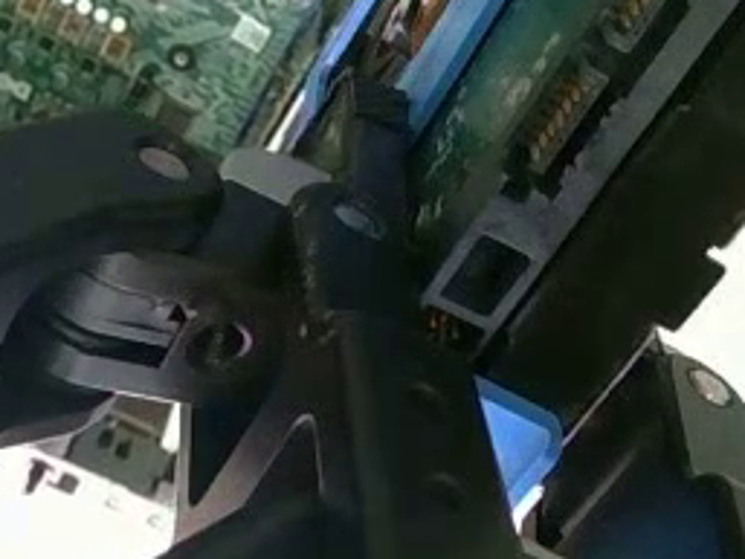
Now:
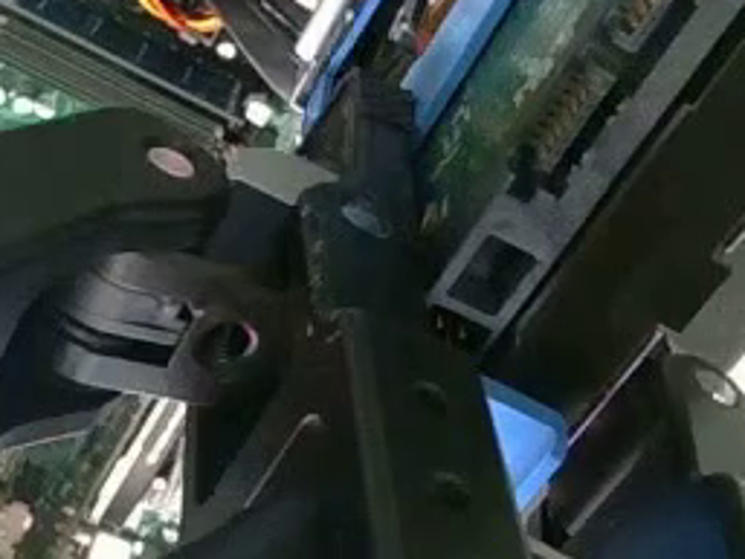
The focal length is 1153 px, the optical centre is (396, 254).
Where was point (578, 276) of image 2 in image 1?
moved
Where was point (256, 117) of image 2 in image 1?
out of view
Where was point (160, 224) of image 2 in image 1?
on the gripper
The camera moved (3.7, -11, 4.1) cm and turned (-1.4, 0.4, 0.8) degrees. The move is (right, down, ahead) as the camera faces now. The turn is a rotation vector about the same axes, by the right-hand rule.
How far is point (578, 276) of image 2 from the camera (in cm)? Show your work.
Match in image 1: it moved, so can't triangulate
Estimated depth ~ 12.7 cm
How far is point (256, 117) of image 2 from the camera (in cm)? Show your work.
Match in image 1: out of view, so can't triangulate
Estimated depth ~ 35.3 cm
